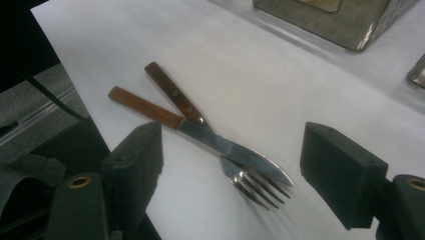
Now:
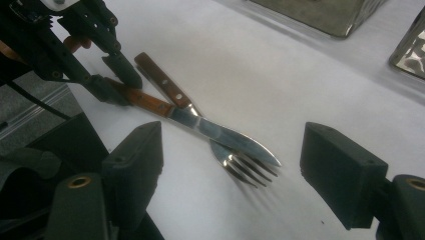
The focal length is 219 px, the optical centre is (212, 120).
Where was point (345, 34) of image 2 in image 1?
[360, 47]
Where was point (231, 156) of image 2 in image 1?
[241, 173]
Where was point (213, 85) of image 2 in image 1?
[223, 97]
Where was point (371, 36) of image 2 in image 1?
[388, 50]
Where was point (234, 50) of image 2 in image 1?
[245, 61]
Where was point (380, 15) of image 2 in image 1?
[397, 28]
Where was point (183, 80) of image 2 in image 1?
[194, 91]
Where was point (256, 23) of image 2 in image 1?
[268, 34]
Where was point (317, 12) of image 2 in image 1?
[332, 25]
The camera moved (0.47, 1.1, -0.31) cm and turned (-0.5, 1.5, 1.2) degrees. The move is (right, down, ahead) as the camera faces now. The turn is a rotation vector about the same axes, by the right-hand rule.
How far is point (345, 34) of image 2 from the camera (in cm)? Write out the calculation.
Match in image 1: (360, 47)
Lens distortion: small
Corrected for the turn = (360, 47) rotated by (0.5, -1.5, -1.2) degrees = (351, 43)
Shift in y = 43 - 34 = 9 px, too small to triangulate
Depth by eye ≈ 21.9 cm
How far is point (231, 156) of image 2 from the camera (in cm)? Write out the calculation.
Match in image 1: (241, 173)
Lens distortion: small
Corrected for the turn = (241, 173) rotated by (0.5, -1.5, -1.2) degrees = (236, 170)
Shift in y = 170 - 156 = 14 px
Pixels from centre = 170 - 120 = 50 px
Depth = (focal length * move down - pixels from centre * move ahead) / shift = (219 * 1.1 - 50 * (-0.31)) / 14 = (240.9 - (-15.5)) / 14 = 256.4 / 14 = 18.3 cm
